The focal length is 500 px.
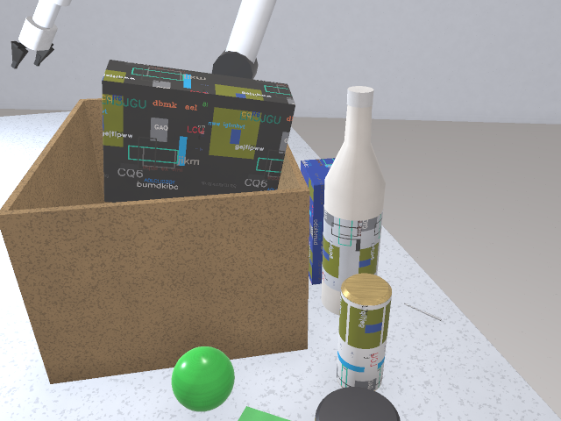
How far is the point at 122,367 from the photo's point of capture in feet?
1.940

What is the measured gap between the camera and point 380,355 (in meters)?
0.535

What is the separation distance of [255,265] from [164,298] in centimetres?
10.6

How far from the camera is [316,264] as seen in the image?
0.724 metres

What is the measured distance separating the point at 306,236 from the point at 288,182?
9.0 centimetres

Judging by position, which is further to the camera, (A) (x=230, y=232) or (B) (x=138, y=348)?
(B) (x=138, y=348)

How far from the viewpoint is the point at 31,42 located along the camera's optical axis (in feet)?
3.772

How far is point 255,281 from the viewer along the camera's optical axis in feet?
1.847

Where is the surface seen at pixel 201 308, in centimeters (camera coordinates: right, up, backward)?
(-8.9, -11.0, -56.9)

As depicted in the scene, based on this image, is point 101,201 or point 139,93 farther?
point 101,201

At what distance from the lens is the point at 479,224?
2.653m

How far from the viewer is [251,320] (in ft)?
1.930

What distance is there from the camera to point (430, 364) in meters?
0.595

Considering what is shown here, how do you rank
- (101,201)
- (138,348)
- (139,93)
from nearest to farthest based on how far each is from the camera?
(139,93) → (138,348) → (101,201)

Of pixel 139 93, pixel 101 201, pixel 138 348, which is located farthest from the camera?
pixel 101 201

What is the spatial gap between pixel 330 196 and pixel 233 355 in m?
0.227

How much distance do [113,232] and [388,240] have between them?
0.489 meters

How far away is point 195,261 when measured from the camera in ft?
1.769

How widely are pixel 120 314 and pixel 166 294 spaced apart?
0.055 m

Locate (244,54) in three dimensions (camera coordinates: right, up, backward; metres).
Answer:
(-0.079, 0.349, -1.125)

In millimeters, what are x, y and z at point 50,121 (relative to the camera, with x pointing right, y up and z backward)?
(-643, 249, -1436)

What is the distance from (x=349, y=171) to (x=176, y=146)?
0.655 ft
